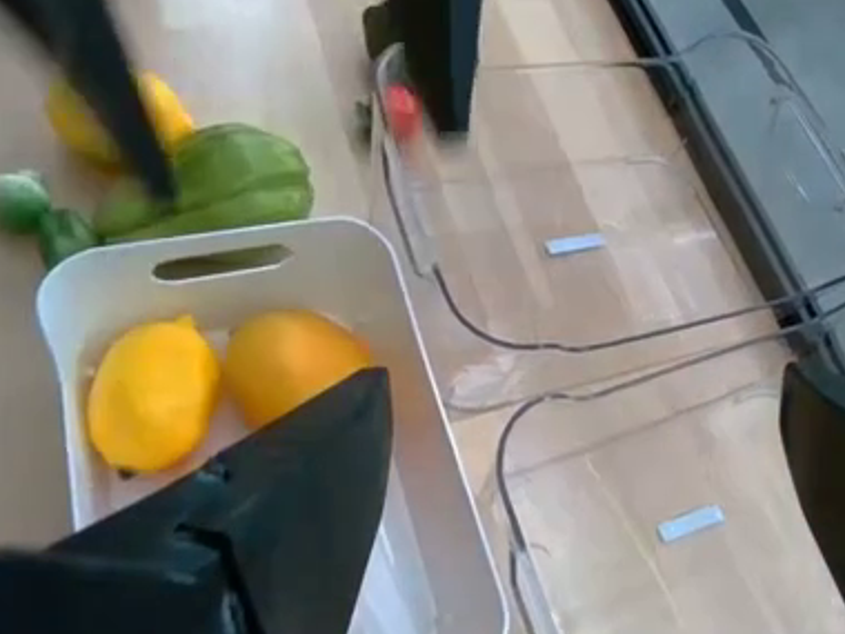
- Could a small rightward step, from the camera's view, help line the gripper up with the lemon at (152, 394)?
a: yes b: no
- b
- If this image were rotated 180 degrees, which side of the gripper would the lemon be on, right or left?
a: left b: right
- b
